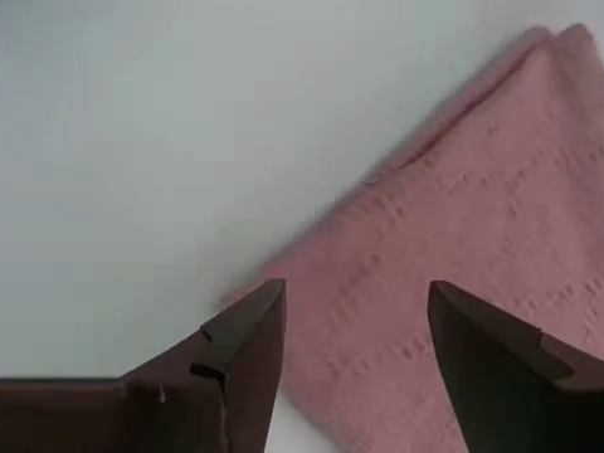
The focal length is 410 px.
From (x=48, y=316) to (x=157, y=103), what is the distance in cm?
9.5

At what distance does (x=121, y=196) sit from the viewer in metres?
0.165

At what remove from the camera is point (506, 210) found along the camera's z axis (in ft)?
0.712

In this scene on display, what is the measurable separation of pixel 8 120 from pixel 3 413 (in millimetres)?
161

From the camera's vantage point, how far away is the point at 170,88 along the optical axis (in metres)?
0.181

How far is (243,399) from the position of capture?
6.7 centimetres

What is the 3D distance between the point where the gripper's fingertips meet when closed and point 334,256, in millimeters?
77

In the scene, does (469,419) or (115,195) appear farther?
(115,195)

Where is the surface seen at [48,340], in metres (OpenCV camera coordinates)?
(-0.090, 0.040, 0.147)

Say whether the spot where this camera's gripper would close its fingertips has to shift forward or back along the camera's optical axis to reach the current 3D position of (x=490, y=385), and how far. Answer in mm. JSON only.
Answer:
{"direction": "back", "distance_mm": 36}

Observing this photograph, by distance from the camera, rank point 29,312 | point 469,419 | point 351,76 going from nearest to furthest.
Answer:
point 469,419 → point 29,312 → point 351,76

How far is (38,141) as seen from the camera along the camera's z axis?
0.159 m

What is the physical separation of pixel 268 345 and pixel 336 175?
0.127 m

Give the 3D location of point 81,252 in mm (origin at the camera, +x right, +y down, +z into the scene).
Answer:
(-83, 10, 156)

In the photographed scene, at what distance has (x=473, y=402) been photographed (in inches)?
3.10

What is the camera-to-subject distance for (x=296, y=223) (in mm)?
185

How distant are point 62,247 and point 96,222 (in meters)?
0.015

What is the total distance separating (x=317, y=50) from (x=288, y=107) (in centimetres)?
3.8

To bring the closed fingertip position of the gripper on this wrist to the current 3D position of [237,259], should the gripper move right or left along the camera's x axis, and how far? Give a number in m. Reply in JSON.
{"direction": "left", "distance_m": 0.042}

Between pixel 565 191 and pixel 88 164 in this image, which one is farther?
pixel 565 191

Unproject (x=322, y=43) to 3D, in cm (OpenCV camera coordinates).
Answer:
(1.1, -9.5, 21.2)

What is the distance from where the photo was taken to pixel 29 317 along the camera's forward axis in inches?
5.76

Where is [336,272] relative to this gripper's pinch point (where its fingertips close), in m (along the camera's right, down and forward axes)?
(0.001, 0.002, 0.075)

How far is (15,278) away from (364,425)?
5.80 inches

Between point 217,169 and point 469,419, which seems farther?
point 217,169

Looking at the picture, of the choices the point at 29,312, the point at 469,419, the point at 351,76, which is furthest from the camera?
the point at 351,76

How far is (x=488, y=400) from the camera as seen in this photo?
7.3 cm
